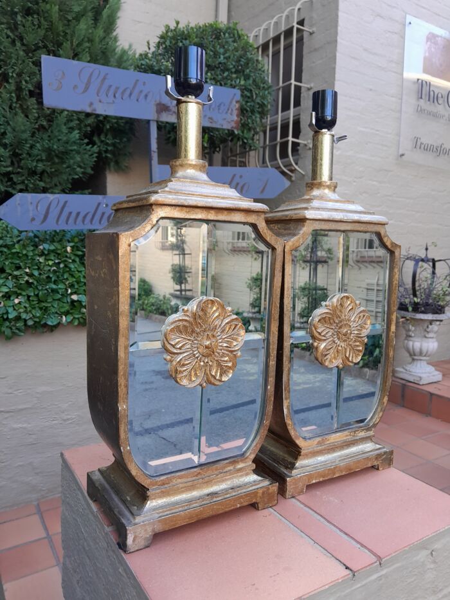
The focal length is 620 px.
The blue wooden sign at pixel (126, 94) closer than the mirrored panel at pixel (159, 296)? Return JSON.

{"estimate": false}

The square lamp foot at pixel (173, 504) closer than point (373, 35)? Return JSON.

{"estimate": true}

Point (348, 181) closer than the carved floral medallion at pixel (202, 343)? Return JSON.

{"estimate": false}

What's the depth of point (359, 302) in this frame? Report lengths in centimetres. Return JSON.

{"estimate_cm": 90.3}

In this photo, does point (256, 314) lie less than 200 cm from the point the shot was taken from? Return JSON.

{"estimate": true}

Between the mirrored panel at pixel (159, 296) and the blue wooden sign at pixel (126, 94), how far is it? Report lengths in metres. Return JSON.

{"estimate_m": 1.102}

